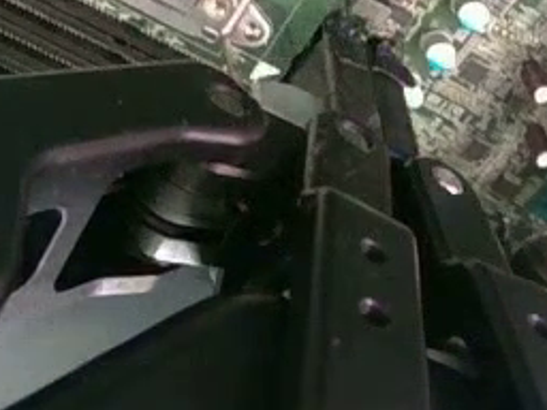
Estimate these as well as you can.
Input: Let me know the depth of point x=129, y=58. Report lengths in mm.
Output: About 231 mm
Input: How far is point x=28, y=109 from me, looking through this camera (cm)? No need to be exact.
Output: About 9 cm
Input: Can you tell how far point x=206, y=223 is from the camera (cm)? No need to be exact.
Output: About 11 cm
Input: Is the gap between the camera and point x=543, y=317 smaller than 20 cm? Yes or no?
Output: Yes
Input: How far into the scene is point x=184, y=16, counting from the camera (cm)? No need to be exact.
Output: About 22 cm
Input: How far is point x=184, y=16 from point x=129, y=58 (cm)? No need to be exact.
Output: About 2 cm
